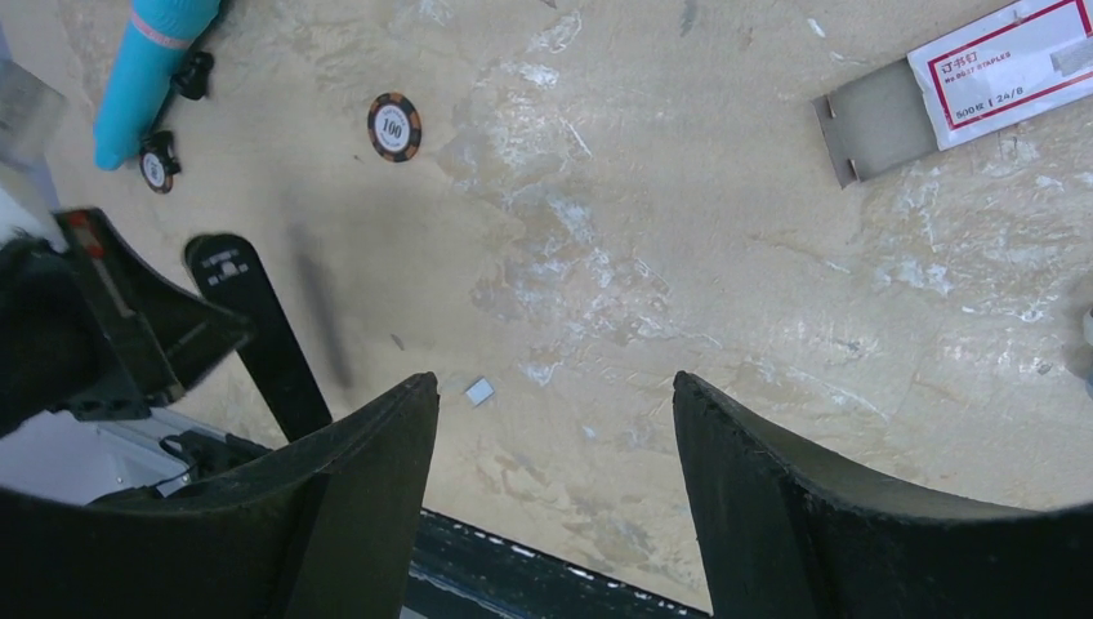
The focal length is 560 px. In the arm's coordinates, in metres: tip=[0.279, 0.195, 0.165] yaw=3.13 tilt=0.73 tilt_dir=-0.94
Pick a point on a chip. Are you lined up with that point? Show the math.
Chip: pixel (392, 115)
Spot straight below the gripper: (699, 299)
Gap right in the picture ≈ -0.184 m
Gap up in the picture ≈ 0.095 m
Picture right, in the arm's axes = (cos(yaw), sin(yaw)) = (cos(3.13), sin(3.13)) = (-1.000, 0.012)
Picture up, in the arm's axes = (-sin(yaw), cos(yaw)) = (-0.012, -1.000)
Move = gap right × picture right + gap up × picture up = -0.184 × (-1.000, 0.012) + 0.095 × (-0.012, -1.000) = (0.183, -0.097) m
Target = tip + move = (0.279, 0.195) + (0.183, -0.097) = (0.462, 0.098) m
Length of the move = √(0.183² + (-0.097)²) = 0.207 m
Lined up (within 0.02 m)? 0.207 ≥ 0.02, so no
